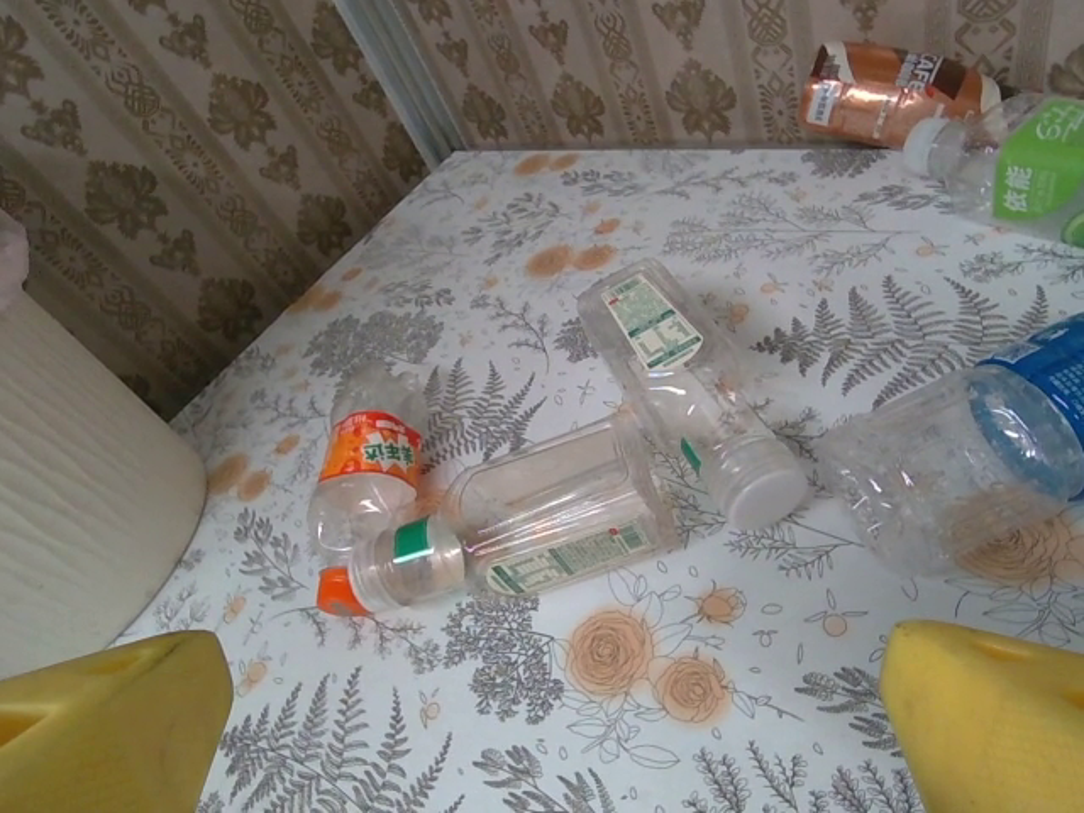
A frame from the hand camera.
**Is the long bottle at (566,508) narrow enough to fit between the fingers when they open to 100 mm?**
Yes.

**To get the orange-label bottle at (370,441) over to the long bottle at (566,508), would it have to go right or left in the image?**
Right.

